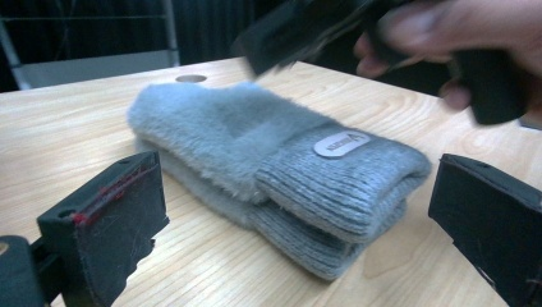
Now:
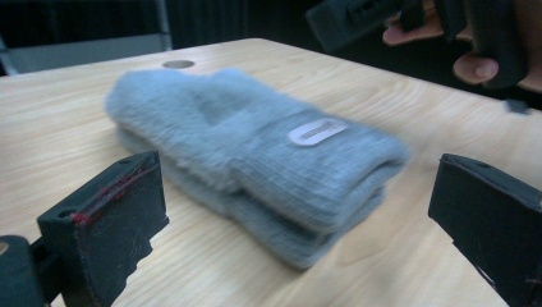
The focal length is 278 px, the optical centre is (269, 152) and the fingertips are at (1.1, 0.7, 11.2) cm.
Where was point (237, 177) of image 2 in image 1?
[262, 188]
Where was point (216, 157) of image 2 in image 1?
[242, 168]
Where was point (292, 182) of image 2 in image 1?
[320, 193]
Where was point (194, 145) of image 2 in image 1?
[219, 156]
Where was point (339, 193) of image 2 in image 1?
[369, 204]
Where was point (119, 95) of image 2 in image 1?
[143, 107]
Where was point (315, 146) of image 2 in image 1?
[341, 158]
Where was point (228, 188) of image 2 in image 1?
[252, 199]
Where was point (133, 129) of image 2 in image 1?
[156, 141]
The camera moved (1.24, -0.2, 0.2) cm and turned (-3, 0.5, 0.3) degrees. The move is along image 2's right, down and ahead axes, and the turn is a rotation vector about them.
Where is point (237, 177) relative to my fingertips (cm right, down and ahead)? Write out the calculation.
Same point in image 1: (262, 188)
Lens distortion: small
Without the rotation = (262, 188) rotated by (3, -0.5, -0.3) degrees = (260, 173)
Shift in x = 260 - 237 = 23 px
Pixels from centre = 260 - 269 = -9 px
Depth = (focal length × move right - pixels from centre × move ahead) / shift = (278 × 1.24 - (-9) × 0.2) / 23 = (344.72 - (-1.8)) / 23 = 346.52 / 23 = 15.1 cm
Right of the camera = (x - centre x) × depth / focal length = (237 - 269) × 15.1 / 278 = -1.7 cm
Down from the camera = (y - centre y) × depth / focal length = (177 - 152) × 15.1 / 278 = 1.4 cm
Offset = (right, down, depth) - fingertips = (-1.7, 1.4, 15.1) - (1.1, 0.7, 11.2) = (-2.8, 0.7, 3.9) cm
Between the fingers? no
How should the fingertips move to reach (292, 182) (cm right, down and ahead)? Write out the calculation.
Same point in image 1: (320, 193)
Lens distortion: small
Without the rotation = (320, 193) rotated by (3, -0.5, -0.3) degrees = (317, 178)
Shift in x = 317 - 292 = 25 px
Pixels from centre = 317 - 269 = 48 px
Depth = (focal length × move right - pixels from centre × move ahead) / shift = (278 × 1.24 - 48 × 0.2) / 25 = (344.72 - 9.6) / 25 = 335.12 / 25 = 13.4 cm
Right of the camera = (x - centre x) × depth / focal length = (292 - 269) × 13.4 / 278 = 1.1 cm
Down from the camera = (y - centre y) × depth / focal length = (182 - 152) × 13.4 / 278 = 1.4 cm
Offset = (right, down, depth) - fingertips = (1.1, 1.4, 13.4) - (1.1, 0.7, 11.2) = (0.0, 0.7, 2.2) cm
Between the fingers? no
